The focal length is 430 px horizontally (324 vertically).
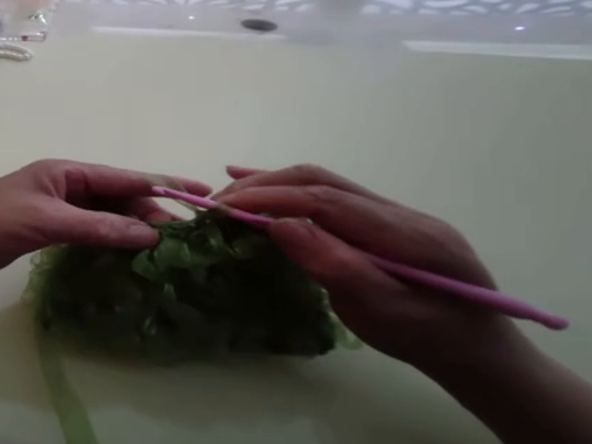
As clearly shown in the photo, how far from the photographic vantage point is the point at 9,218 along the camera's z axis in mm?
177

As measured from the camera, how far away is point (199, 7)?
4933mm

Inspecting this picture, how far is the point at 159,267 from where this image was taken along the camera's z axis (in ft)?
0.719

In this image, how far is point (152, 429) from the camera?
0.267 meters

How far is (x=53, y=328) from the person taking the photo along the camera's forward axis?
23.3 centimetres
